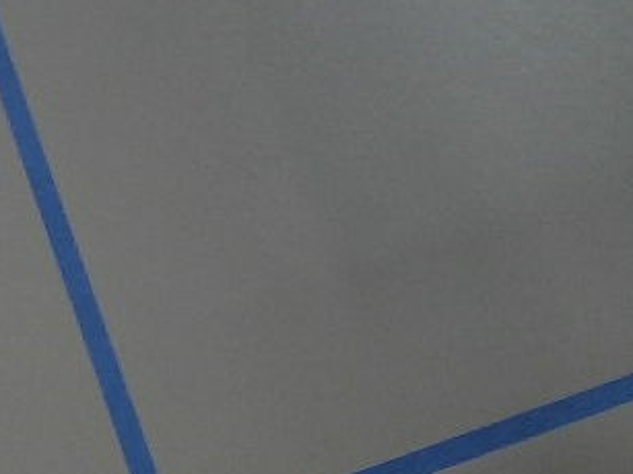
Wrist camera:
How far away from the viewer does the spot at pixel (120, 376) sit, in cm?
37.1cm or so.
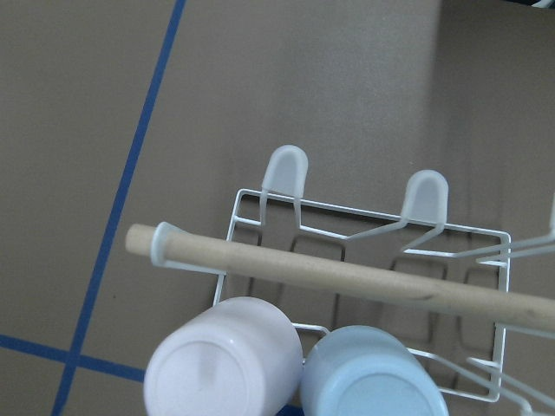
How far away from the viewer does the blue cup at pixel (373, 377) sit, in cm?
17.2cm or so.
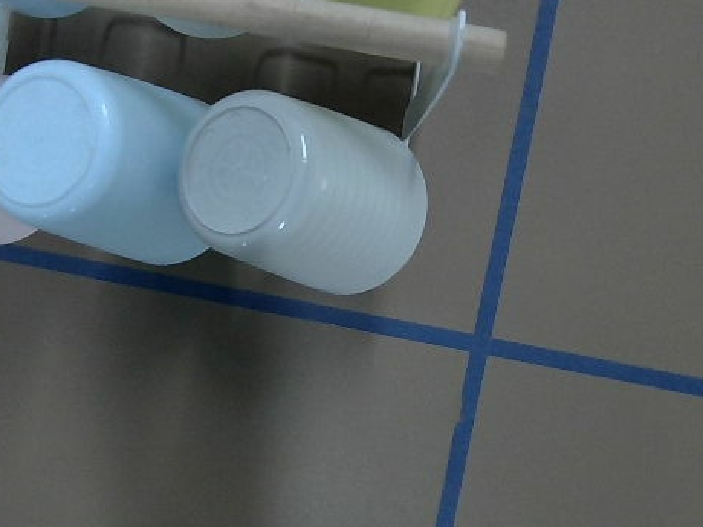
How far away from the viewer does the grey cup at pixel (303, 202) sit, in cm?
22.9cm or so.
